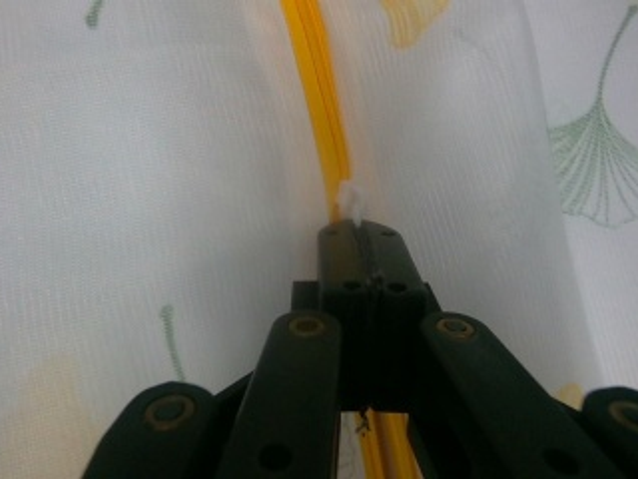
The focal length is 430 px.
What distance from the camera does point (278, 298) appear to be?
10.5 cm

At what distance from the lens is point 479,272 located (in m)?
0.110

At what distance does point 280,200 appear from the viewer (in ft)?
0.351

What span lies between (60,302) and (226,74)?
6.6cm

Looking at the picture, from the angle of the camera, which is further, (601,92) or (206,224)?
(601,92)

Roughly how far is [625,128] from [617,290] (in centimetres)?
5.0

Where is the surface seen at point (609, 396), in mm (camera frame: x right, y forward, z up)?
(39, 58, -21)

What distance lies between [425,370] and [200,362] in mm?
53

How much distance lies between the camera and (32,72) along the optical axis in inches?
4.43

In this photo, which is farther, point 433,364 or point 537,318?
point 537,318

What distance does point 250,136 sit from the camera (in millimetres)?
105

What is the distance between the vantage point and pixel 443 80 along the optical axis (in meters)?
0.109

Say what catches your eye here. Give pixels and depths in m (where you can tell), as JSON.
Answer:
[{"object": "mesh", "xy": [92, 200]}, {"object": "zipper", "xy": [319, 90], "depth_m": 0.108}]

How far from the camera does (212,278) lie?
0.327 feet

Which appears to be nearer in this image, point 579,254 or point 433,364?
point 433,364

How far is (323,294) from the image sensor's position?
7.7cm

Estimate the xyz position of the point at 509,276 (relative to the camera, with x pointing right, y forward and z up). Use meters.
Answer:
(0.048, 0.109, -0.009)

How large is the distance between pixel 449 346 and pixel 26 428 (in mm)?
89
